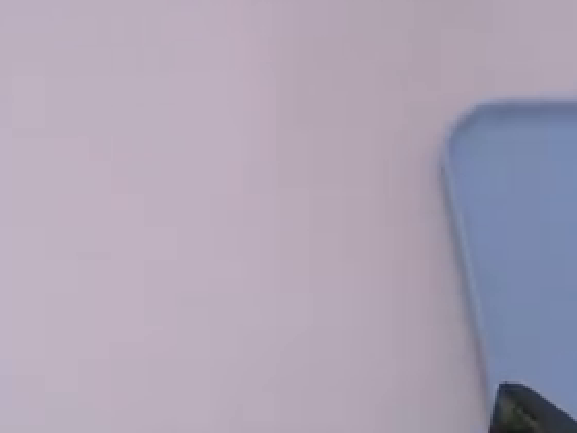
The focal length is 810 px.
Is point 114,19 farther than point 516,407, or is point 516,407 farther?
point 114,19

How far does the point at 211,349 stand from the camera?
0.338m

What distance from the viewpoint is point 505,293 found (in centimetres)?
35.7

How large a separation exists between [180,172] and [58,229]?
63 millimetres

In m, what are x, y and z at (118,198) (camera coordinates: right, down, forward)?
(-0.079, -0.008, 0.372)

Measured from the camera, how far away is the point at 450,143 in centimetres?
39.4

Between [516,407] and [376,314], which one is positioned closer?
[516,407]

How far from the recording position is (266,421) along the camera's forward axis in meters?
0.325

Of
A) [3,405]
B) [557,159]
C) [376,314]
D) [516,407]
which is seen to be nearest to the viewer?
[516,407]

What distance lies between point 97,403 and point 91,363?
17 mm

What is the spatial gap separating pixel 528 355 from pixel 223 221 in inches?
5.49

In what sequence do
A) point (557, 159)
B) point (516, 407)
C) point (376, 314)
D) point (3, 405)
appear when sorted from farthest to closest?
1. point (557, 159)
2. point (376, 314)
3. point (3, 405)
4. point (516, 407)

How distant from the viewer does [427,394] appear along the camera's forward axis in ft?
1.102

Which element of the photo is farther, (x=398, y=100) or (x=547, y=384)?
(x=398, y=100)

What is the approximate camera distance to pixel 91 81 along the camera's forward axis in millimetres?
406

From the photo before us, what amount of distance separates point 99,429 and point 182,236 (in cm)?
9.1

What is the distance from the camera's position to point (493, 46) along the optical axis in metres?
0.438

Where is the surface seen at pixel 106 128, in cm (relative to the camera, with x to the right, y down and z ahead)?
(-9.0, -4.3, 39.1)

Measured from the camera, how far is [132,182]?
377 millimetres

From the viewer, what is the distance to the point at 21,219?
14.24 inches

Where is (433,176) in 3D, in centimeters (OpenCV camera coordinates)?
(6.8, -2.0, 39.1)

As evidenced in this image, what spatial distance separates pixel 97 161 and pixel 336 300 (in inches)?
5.11

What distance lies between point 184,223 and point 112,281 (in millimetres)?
42
